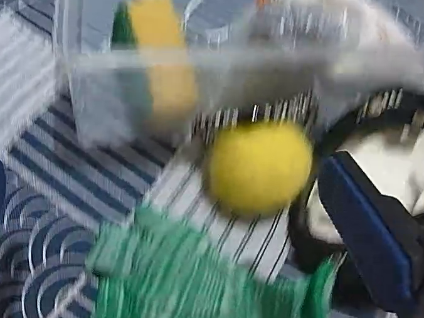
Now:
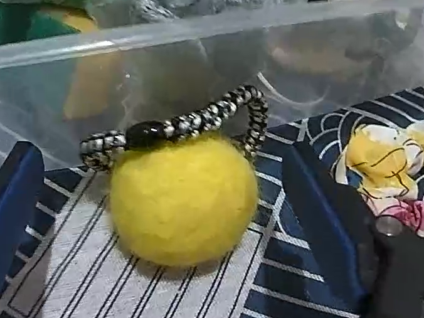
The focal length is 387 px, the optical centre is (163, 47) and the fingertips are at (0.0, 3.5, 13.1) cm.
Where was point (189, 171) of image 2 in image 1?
[269, 147]
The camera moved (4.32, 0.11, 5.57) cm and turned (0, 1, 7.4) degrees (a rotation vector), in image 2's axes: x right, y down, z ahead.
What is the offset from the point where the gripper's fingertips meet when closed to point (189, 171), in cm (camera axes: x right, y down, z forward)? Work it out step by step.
In image 1: (269, 147)
Lens distortion: too large to triangulate
Estimated depth ≈ 10.5 cm
Right of the camera = (x - centre x) * depth / focal length = (189 - 163) * 10.5 / 387 = 0.7 cm
Down from the camera = (y - centre y) * depth / focal length = (171 - 47) * 10.5 / 387 = 3.4 cm
Offset = (right, down, depth) - fingertips = (0.7, 3.4, 10.5) - (0.0, 3.5, 13.1) = (0.7, -0.1, -2.6) cm
Between the fingers? yes
